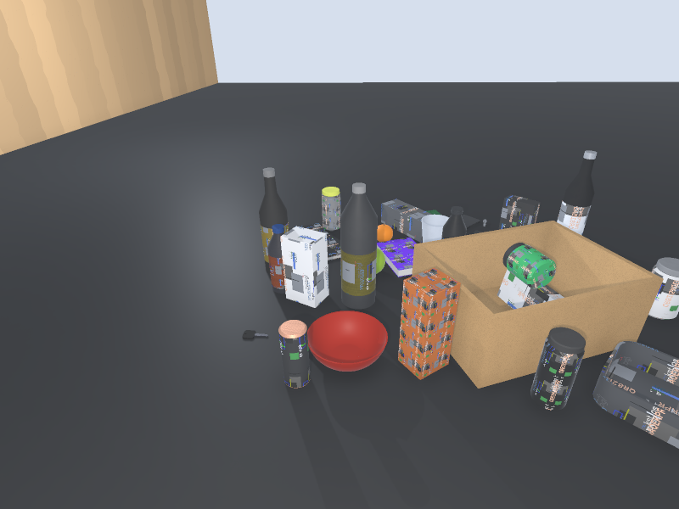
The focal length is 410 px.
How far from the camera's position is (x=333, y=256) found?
125.3 centimetres

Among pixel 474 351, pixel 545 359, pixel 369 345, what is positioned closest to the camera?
pixel 545 359

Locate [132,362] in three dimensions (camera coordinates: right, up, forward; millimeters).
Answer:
(-442, -232, 884)

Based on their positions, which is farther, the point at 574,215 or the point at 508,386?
the point at 574,215

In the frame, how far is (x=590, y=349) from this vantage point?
2.831 feet

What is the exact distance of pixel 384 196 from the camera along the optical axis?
1711mm

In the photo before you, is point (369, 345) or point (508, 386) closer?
point (508, 386)

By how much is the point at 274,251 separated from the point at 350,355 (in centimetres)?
33.1

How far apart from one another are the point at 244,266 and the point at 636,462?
0.992 metres

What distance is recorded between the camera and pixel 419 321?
77.3cm

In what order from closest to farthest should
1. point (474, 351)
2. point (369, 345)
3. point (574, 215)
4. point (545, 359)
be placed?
point (545, 359) → point (474, 351) → point (369, 345) → point (574, 215)

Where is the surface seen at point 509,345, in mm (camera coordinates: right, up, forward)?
(319, -171, 773)

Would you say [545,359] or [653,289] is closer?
[545,359]

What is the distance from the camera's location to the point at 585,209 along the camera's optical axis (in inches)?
47.43

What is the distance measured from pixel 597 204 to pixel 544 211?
241 mm

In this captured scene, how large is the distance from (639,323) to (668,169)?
1.528 meters

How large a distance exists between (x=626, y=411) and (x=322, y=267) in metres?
0.671

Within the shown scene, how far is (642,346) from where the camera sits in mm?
821

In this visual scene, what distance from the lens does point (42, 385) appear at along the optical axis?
32.73 inches

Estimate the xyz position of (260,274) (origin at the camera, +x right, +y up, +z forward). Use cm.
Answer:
(-22.8, -5.7, 119.0)

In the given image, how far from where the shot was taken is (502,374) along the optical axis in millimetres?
809

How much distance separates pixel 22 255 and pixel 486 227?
152.6 centimetres

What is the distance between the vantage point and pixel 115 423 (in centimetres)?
74.8
